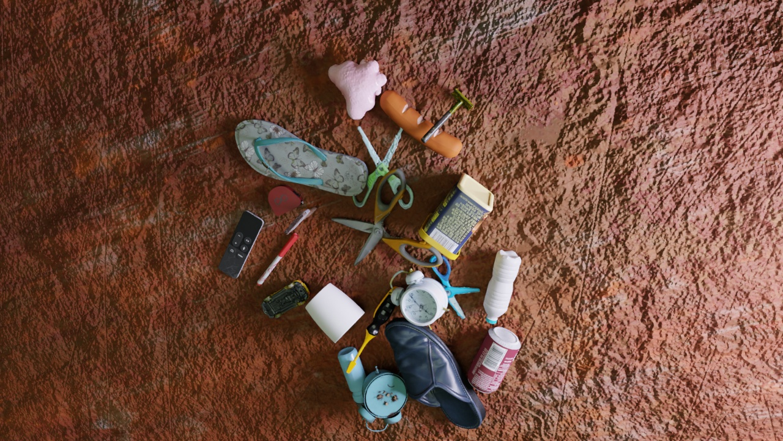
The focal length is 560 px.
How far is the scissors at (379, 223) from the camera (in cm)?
101.8
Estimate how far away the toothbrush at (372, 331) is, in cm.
107.6
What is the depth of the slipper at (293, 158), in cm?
101.8
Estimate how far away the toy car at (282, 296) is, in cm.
111.9
